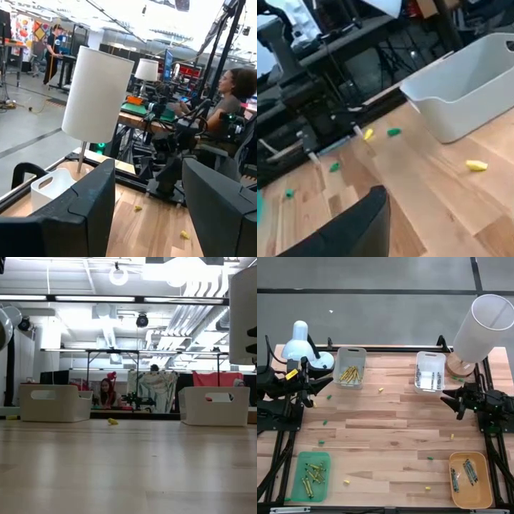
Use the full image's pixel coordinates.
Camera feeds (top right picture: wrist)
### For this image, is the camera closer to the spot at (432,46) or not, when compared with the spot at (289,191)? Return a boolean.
False

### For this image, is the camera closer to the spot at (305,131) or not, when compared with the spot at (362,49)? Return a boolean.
True

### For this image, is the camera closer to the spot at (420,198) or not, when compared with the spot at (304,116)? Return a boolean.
True

